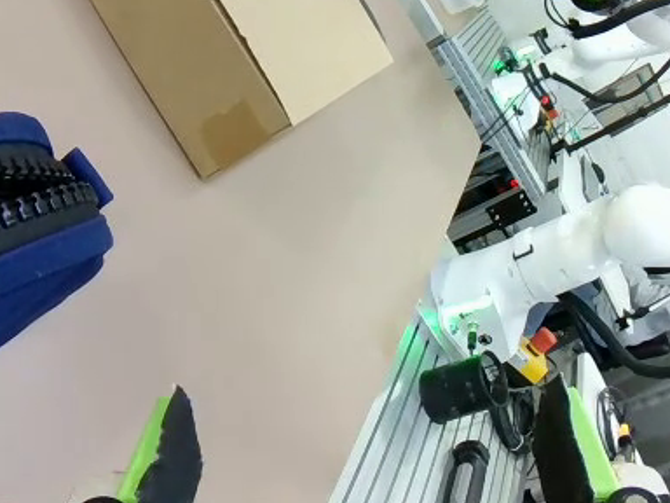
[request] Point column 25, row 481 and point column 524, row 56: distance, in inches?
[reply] 87.4 inches
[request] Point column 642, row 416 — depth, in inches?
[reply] 131.0 inches
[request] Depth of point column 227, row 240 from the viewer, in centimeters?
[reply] 44.7 centimeters
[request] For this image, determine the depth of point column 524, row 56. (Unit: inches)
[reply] 84.7 inches
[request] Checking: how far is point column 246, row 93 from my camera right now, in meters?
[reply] 0.392 meters
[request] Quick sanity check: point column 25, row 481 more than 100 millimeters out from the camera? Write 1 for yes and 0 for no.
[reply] 1
